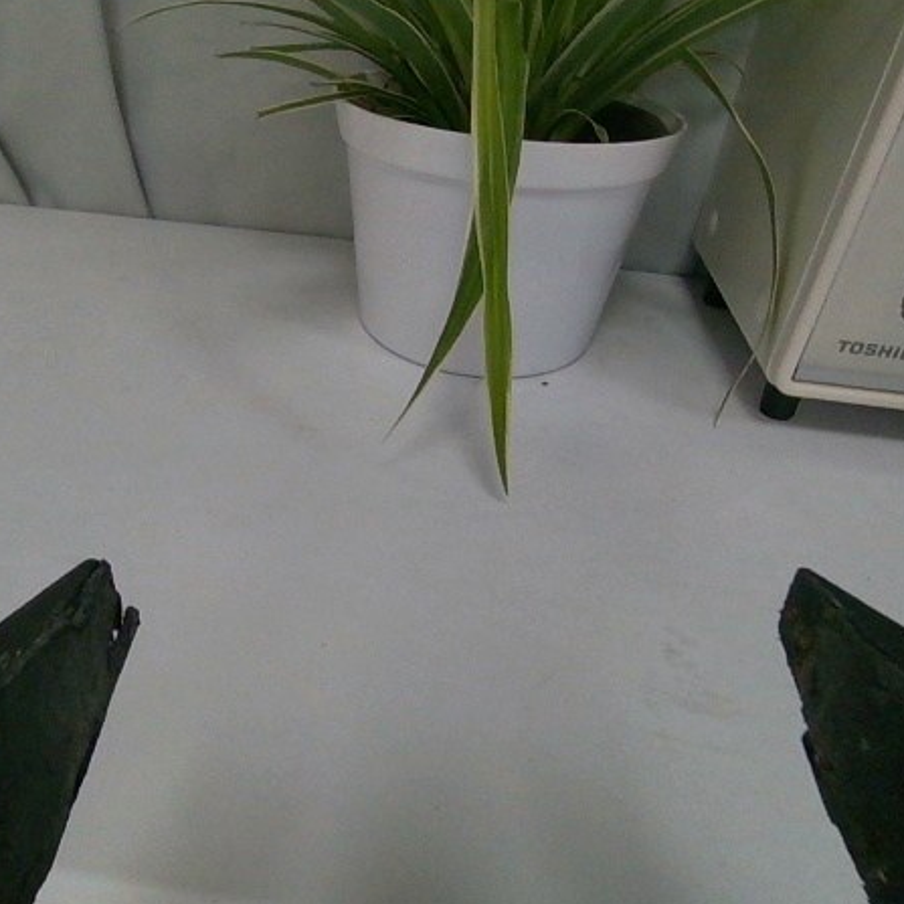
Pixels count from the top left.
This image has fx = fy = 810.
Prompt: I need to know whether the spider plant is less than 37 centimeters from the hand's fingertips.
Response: Yes

